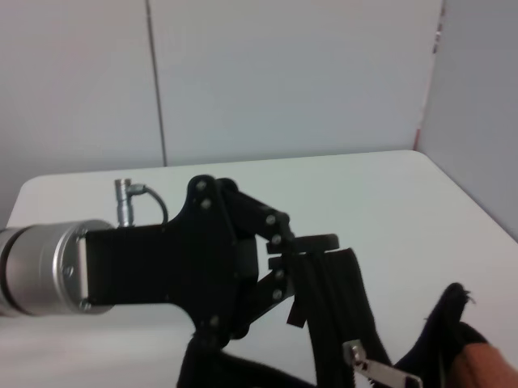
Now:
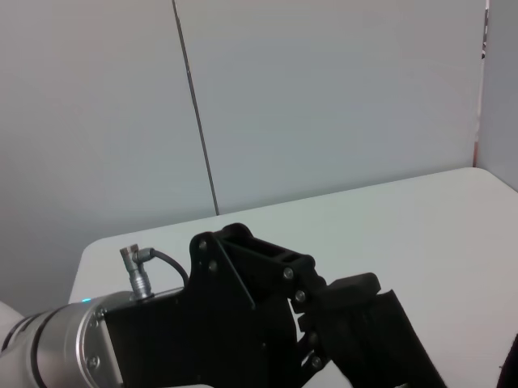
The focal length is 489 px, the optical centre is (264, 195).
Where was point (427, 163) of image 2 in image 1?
[372, 142]
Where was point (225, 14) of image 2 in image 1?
out of view
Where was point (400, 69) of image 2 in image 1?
[360, 48]
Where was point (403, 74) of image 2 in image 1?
[362, 53]
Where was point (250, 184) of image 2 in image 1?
[201, 140]
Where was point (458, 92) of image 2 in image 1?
[410, 78]
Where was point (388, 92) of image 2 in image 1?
[345, 68]
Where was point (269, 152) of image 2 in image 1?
[225, 110]
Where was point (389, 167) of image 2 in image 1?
[337, 141]
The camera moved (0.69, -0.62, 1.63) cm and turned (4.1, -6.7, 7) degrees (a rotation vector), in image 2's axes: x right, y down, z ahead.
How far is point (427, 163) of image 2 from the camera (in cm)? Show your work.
In image 1: (372, 142)
Lens distortion: small
Without the rotation = (372, 142) rotated by (-4.1, 6.7, -7) degrees = (427, 159)
Disparity in y = 159 - 163 = -4 px, too small to triangulate
Depth by eye ~ 72.3 cm
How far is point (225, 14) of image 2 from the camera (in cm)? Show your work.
In image 1: out of view, so can't triangulate
Depth by eye ~ 58.3 cm
